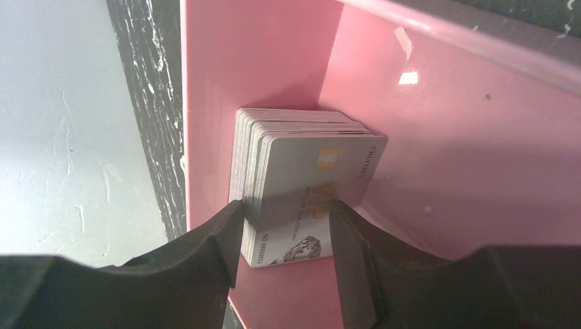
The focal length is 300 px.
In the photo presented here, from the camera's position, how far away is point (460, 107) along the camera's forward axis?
0.104 meters

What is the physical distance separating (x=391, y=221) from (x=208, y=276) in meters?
0.089

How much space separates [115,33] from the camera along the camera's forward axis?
541mm

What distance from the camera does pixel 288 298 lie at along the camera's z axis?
15.5cm

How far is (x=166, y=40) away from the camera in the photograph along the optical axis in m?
0.340

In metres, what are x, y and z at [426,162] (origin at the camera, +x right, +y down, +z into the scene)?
(0.055, -0.002, 0.120)

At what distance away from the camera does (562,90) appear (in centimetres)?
8.2

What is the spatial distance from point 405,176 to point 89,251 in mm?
705

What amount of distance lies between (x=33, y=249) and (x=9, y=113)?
0.256m

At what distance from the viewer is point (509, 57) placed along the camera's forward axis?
89 millimetres

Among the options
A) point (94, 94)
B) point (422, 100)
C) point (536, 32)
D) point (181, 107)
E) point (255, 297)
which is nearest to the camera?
point (536, 32)

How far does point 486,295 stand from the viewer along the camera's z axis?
36 mm

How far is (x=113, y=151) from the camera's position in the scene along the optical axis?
0.617m

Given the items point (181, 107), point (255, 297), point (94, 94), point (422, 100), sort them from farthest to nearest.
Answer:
point (94, 94)
point (181, 107)
point (255, 297)
point (422, 100)

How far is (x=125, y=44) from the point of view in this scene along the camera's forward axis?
1.654 ft

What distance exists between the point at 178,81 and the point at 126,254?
49.9 cm

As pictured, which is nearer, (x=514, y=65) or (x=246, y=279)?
(x=514, y=65)

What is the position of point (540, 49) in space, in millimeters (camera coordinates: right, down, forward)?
(71, -33, 83)

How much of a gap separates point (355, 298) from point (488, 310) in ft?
0.211

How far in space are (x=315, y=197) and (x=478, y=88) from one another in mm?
77

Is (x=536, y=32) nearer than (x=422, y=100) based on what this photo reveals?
Yes

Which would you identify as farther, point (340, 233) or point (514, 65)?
point (340, 233)

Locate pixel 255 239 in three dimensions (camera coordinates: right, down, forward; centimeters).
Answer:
(-1.7, 3.5, 14.4)
